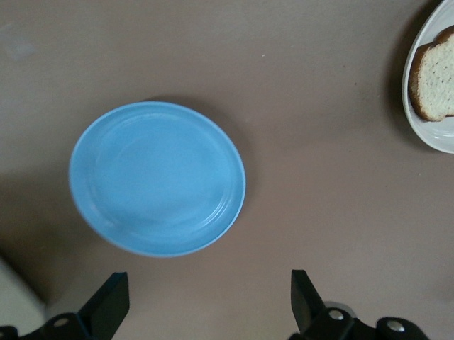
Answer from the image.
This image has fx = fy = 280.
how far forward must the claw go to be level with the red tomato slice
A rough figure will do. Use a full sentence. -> This image doesn't seem to have a red tomato slice in it.
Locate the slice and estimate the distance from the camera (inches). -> [434, 82], 12 in
